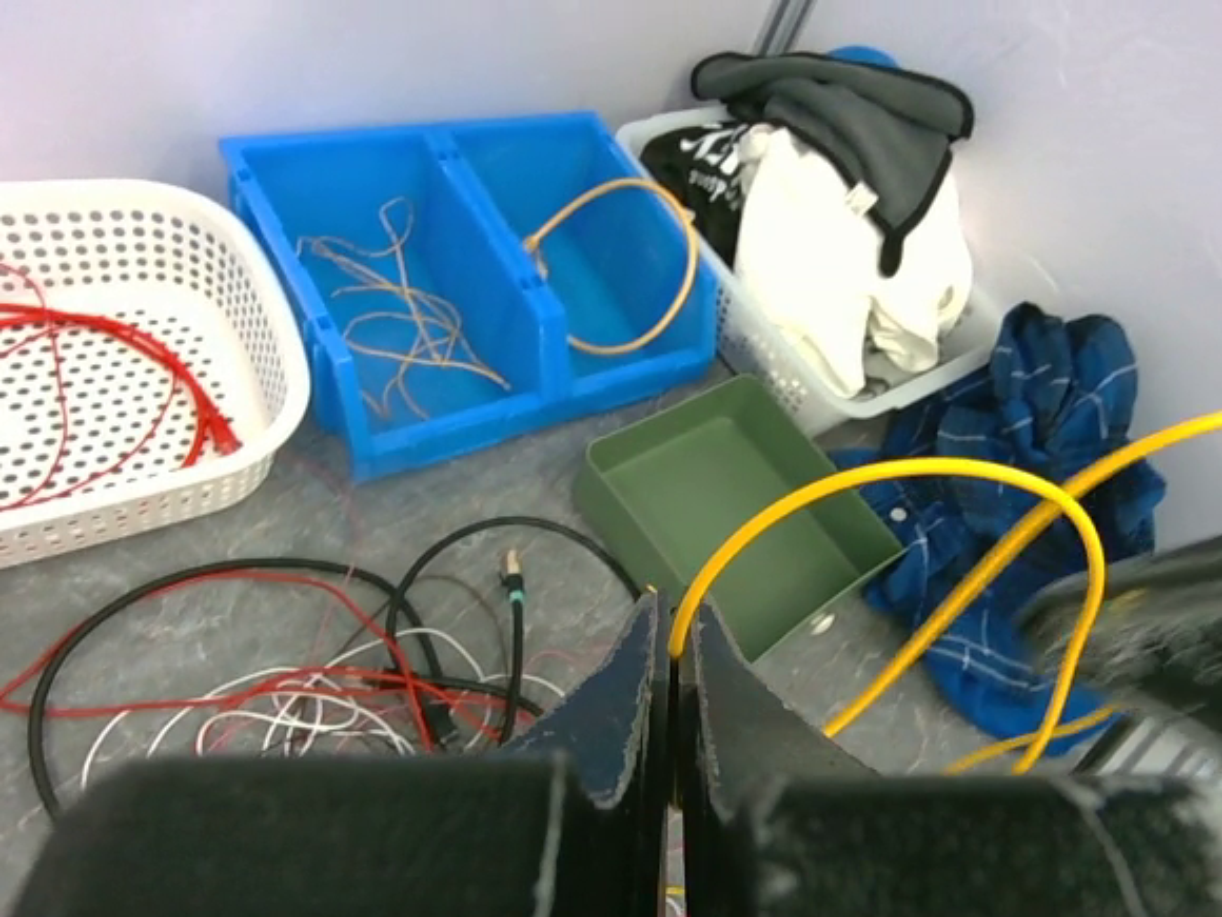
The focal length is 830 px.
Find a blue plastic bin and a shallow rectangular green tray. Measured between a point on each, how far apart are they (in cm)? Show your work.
Blue plastic bin: pixel (582, 300), depth ≈ 74.7 cm
Shallow rectangular green tray: pixel (666, 485), depth ≈ 67.6 cm
Difference across the image ≈ 18.7 cm
Depth difference = 74.7 - 67.6 = 7.1 cm
Straight-line distance = √(difference across the image² + depth difference²) = √(18.7² + 7.1²) = 20.0 cm
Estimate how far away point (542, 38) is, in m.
0.679
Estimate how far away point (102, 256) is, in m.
0.562
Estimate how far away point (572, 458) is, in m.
0.659
